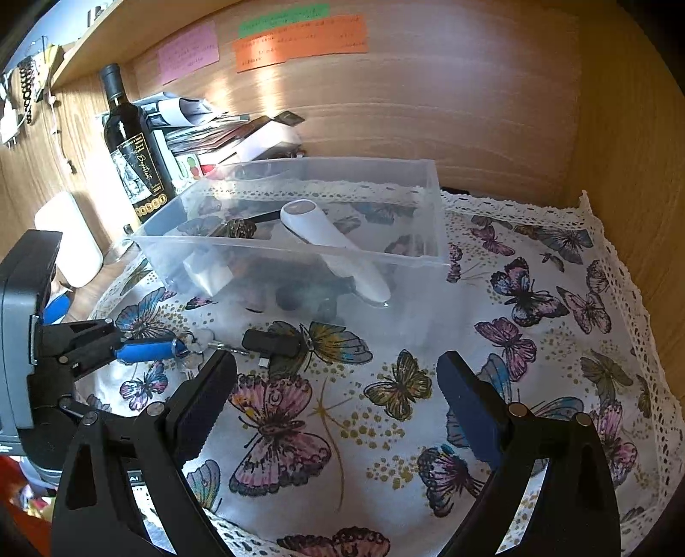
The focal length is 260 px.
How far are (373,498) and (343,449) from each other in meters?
0.035

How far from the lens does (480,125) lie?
275 mm

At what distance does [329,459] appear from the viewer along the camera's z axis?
0.124 meters

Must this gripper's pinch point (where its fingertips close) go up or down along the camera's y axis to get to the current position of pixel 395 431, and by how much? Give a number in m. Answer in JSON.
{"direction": "down", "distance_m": 0.048}

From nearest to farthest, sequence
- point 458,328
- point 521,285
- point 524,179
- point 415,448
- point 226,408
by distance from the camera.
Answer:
point 415,448 < point 226,408 < point 458,328 < point 521,285 < point 524,179

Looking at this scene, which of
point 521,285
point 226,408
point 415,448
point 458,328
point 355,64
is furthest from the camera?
point 355,64

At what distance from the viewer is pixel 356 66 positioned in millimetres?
267

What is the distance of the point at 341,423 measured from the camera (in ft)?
0.459

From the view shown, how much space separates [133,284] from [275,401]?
0.241 meters

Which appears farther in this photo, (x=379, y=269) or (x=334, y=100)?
(x=334, y=100)

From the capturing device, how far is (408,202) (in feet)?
1.015

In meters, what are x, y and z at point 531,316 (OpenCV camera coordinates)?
(0.162, 0.027, 0.174)

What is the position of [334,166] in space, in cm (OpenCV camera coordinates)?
(-0.2, -12.4, 26.2)

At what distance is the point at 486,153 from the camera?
0.300 m

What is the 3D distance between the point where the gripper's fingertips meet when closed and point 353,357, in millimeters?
45

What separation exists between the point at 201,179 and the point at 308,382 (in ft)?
0.832

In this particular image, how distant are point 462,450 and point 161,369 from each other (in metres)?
0.222

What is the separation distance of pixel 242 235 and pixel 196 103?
252 mm

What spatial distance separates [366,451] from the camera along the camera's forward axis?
126 millimetres

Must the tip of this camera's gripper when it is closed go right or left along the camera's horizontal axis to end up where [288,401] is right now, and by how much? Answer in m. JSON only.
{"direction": "left", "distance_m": 0.031}

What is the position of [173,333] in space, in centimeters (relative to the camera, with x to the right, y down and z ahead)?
(-14.3, 4.3, 19.8)

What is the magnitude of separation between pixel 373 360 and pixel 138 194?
35.7 cm

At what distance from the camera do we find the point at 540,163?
0.893 feet

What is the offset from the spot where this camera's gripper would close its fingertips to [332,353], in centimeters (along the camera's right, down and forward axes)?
(-0.3, 1.0, 4.6)

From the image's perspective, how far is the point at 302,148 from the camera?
14.81 inches

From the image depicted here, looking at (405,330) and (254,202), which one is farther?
(254,202)
